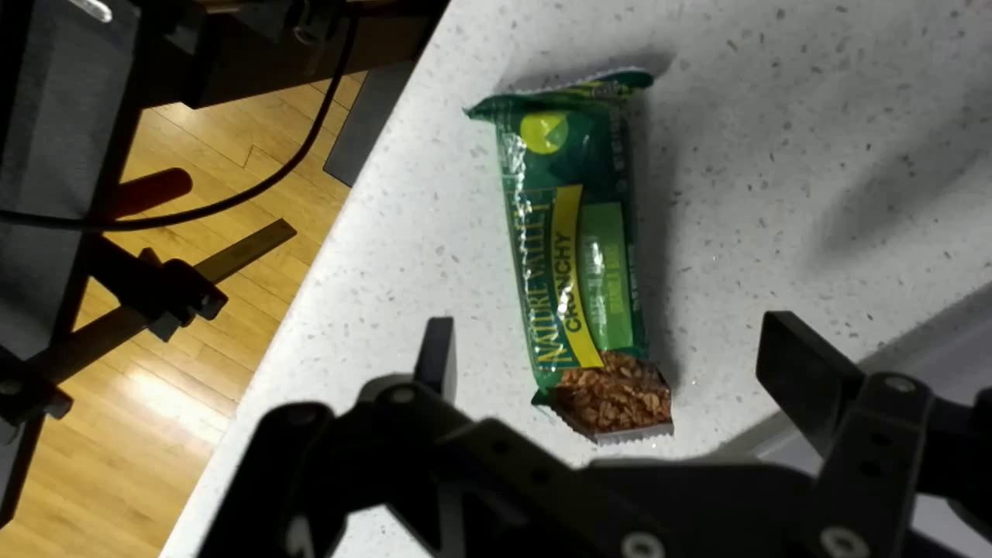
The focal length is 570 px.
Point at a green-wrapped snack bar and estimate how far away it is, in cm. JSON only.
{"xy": [563, 136], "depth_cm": 17.4}
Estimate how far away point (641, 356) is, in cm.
19.8
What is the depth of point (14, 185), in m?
0.252
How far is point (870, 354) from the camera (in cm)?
20.4
